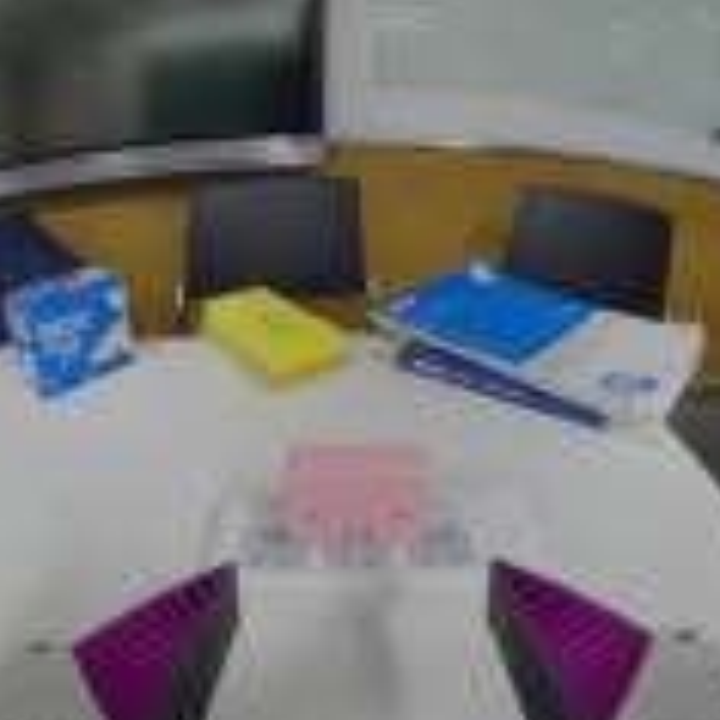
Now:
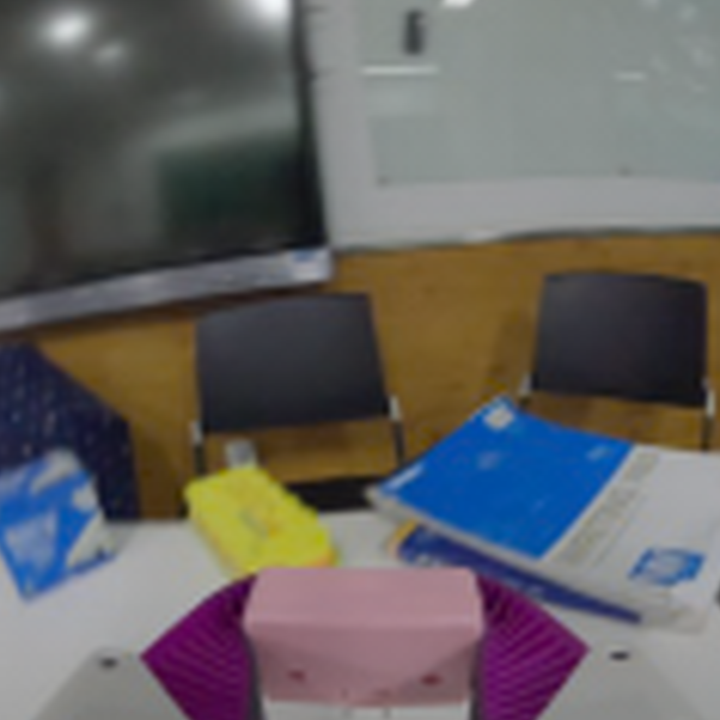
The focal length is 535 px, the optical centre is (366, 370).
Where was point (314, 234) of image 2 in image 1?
[310, 123]
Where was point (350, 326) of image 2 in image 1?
[339, 207]
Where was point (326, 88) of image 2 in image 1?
out of view
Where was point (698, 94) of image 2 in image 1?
[690, 50]
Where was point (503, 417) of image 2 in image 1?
[485, 274]
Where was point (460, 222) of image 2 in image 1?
[448, 129]
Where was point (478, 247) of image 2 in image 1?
[463, 154]
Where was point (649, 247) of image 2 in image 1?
[624, 178]
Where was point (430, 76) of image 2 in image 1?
out of view
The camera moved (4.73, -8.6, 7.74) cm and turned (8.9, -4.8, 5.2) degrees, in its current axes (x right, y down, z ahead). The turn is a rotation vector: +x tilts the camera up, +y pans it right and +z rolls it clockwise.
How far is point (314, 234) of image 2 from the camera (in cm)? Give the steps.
In image 1: (310, 123)
Lens distortion: too large to triangulate
Depth: about 128.3 cm
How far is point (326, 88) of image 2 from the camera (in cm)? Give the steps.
In image 1: out of view, so can't triangulate
Depth: about 127.2 cm
